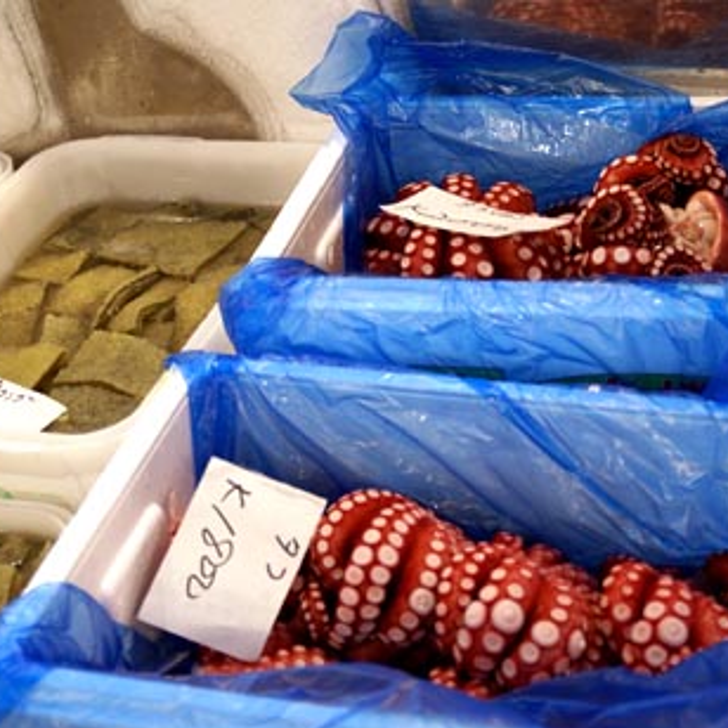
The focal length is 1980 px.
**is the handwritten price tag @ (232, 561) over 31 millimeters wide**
Yes.

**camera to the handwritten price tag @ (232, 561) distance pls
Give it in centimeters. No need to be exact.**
116 centimeters.

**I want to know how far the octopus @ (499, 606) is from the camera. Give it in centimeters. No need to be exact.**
110 centimeters.

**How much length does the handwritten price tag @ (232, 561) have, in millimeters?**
106 millimeters.

